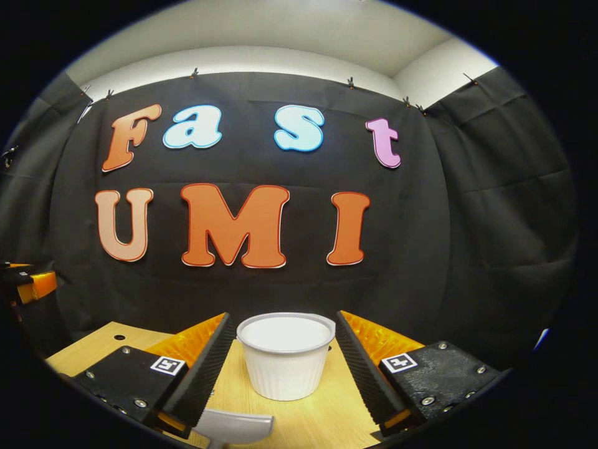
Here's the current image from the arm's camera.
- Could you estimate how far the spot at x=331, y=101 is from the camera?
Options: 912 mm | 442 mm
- 912 mm
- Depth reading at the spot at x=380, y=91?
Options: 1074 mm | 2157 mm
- 1074 mm
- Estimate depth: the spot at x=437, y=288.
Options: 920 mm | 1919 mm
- 920 mm
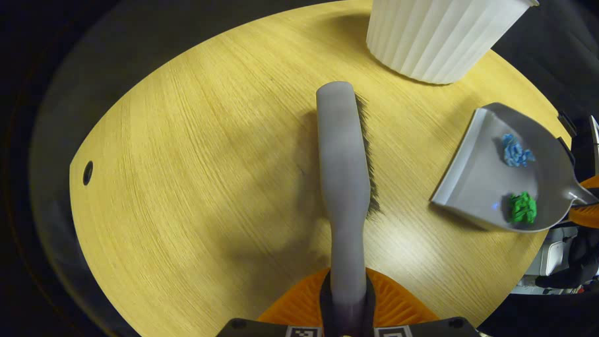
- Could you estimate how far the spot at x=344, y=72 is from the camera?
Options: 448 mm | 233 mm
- 233 mm
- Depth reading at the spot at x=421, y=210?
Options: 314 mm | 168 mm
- 168 mm
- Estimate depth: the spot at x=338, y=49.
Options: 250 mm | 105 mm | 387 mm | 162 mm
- 250 mm
